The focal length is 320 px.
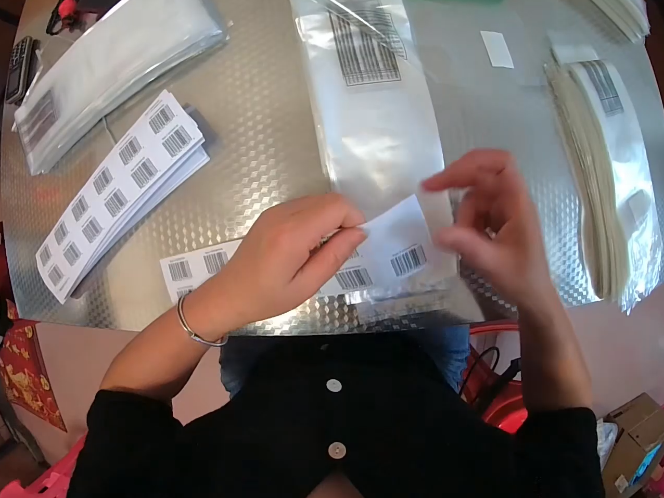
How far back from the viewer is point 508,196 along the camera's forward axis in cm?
19.0

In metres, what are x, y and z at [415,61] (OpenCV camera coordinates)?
(0.085, -0.174, 0.257)

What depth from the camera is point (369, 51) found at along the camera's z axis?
10.19 inches

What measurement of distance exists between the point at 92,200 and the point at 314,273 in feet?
0.80

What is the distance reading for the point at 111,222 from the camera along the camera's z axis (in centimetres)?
26.4

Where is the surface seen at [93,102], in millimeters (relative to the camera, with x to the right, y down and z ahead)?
(-243, -159, 242)

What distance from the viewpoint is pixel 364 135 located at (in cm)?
27.3

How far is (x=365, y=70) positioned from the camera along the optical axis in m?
0.26

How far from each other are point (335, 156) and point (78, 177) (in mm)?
303

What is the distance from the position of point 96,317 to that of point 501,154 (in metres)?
1.92

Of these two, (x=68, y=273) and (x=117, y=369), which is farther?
(x=68, y=273)

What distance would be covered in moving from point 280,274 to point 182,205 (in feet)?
3.03

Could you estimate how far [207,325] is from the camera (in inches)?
8.50

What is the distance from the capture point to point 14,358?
2.952ft

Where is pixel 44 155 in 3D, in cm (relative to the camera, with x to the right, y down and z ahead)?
(-33.0, -11.5, 25.0)

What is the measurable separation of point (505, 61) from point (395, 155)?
0.18 m

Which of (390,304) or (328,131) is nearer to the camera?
(328,131)

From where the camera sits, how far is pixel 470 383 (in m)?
0.58

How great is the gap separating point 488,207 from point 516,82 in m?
0.18

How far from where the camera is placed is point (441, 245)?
0.20 m
